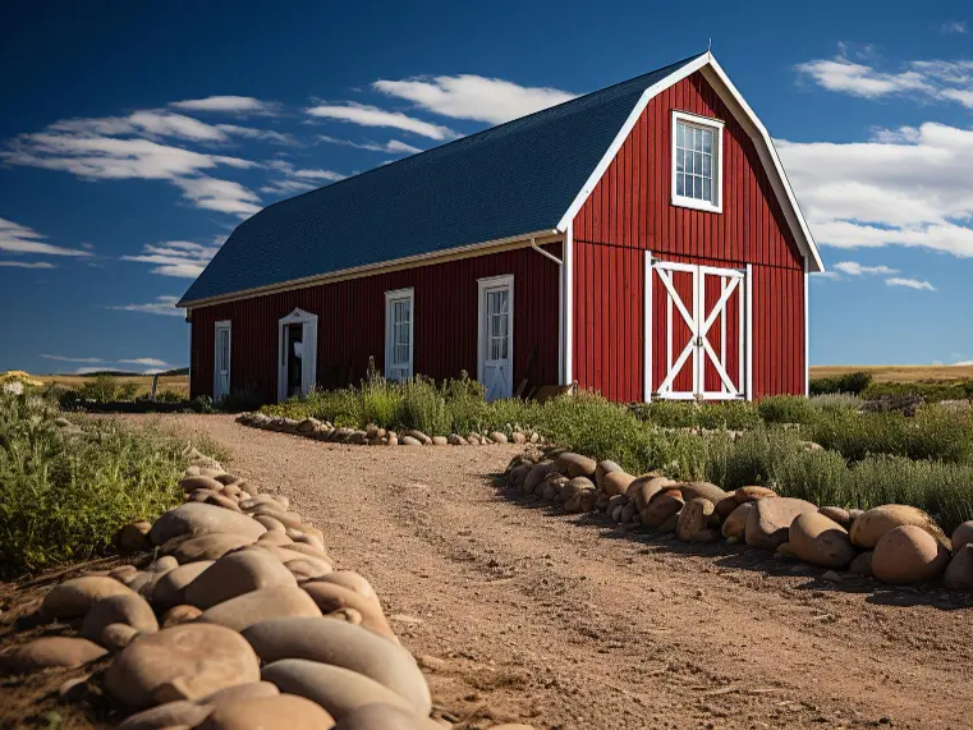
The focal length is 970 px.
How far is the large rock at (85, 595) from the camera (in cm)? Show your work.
Opposite edges: (42, 615), (116, 579)
True span ≈ 32.9 cm
Span in the image = √((116 - 42)² + (615 - 579)²) = 82 px
Depth = focal length · true span / span in the image = 970 · 32.9 / 82 = 389.2 cm
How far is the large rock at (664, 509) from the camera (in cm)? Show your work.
Opposite edges: (642, 509), (681, 509)
True span ≈ 27.9 cm
Span in the image = 681 - 642 = 39 px
Depth = focal length · true span / span in the image = 970 · 27.9 / 39 = 693.9 cm
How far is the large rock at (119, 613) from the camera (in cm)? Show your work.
Opposite edges: (79, 631), (156, 617)
True span ≈ 28.2 cm
Span in the image = √((156 - 79)² + (631 - 617)²) = 78 px
Depth = focal length · true span / span in the image = 970 · 28.2 / 78 = 350.7 cm
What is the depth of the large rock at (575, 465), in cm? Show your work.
Opposite edges: (555, 463), (596, 466)
True span ≈ 36.3 cm
Span in the image = √((596 - 555)² + (466 - 463)²) = 41 px
Depth = focal length · true span / span in the image = 970 · 36.3 / 41 = 858.8 cm
